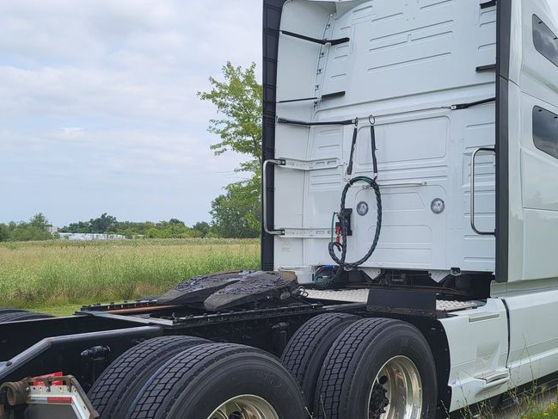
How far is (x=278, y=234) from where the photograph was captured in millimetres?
5882

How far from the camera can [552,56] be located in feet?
18.1

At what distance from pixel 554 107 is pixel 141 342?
4.24 meters

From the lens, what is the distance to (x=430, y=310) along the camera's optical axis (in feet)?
13.2

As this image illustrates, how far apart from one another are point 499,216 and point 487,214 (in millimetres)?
527

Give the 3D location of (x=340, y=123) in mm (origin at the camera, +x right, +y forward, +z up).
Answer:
(561, 5822, 782)

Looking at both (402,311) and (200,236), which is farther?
(200,236)

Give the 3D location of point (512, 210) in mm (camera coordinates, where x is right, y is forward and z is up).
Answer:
(1714, 4549, -5)

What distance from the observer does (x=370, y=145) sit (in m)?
5.60

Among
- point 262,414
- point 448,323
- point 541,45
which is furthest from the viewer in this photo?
point 541,45

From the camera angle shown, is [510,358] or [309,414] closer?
[309,414]

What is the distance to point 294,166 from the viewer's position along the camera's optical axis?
5.92 meters

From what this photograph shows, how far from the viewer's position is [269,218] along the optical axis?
19.4 feet

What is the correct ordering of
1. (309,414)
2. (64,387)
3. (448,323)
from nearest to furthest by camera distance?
(64,387) < (309,414) < (448,323)

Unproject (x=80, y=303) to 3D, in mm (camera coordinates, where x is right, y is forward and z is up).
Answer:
(-3717, 12098, -1770)

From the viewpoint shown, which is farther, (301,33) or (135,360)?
(301,33)

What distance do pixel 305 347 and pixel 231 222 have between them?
62.8 meters

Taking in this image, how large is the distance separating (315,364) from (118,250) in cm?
1860

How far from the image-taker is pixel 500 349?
4.57 m

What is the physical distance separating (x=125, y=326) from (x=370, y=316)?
168cm

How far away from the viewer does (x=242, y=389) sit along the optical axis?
2.66 m

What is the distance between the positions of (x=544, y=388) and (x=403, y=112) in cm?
268

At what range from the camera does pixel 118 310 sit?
417cm
